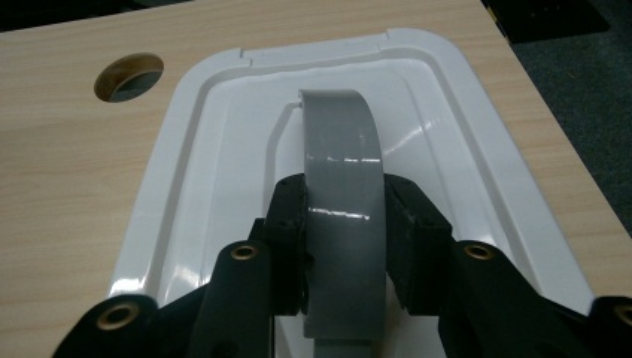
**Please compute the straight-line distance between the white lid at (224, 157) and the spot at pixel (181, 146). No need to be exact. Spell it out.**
Twenty-seven millimetres.

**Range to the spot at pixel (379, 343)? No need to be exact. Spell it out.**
One hundred one millimetres.

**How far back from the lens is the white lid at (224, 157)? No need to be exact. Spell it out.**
One hundred eighty millimetres.

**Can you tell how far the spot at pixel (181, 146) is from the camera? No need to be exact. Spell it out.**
One hundred eighty-four millimetres.

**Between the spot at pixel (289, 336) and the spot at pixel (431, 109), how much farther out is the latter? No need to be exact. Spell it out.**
Seventy-four millimetres.

